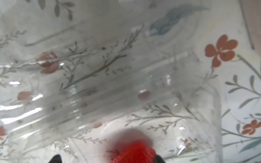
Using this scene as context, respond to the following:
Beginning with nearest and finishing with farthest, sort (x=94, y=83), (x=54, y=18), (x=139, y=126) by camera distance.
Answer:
1. (x=54, y=18)
2. (x=94, y=83)
3. (x=139, y=126)

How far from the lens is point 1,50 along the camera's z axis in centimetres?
7.5

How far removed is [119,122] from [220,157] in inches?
4.04

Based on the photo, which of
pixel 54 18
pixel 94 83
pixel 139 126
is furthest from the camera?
pixel 139 126

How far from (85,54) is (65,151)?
7.1 cm

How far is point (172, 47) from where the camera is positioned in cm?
9.6

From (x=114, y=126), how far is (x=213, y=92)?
2.75 inches

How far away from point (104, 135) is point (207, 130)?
0.079 meters

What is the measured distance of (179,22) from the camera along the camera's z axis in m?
0.090

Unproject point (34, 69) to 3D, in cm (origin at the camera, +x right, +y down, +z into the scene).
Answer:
(-5.2, -0.6, 8.3)

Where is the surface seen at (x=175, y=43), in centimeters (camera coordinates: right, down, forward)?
(2.4, -2.0, 9.6)

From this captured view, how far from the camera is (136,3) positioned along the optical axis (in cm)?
8.0

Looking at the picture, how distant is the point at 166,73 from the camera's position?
0.341 feet

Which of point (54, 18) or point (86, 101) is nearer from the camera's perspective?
point (54, 18)

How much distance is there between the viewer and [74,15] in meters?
0.075

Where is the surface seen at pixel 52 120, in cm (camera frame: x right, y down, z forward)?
(-5.0, 2.3, 10.2)

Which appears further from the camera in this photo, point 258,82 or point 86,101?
point 258,82

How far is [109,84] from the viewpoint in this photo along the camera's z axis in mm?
99

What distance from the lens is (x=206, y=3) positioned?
0.292 ft

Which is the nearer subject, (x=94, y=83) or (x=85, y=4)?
(x=85, y=4)

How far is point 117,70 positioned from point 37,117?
2.23 inches

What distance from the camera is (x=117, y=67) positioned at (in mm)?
94

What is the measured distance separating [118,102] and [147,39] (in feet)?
0.134
